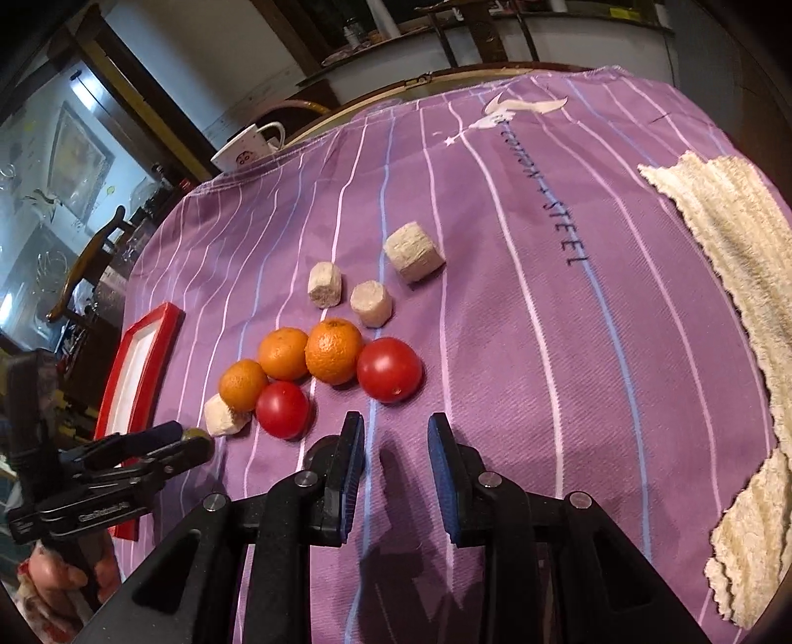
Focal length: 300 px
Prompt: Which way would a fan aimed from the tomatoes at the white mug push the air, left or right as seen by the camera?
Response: left

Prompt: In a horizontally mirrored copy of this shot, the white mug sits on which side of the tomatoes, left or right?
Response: right

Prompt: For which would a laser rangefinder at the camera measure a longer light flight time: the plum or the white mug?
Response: the white mug

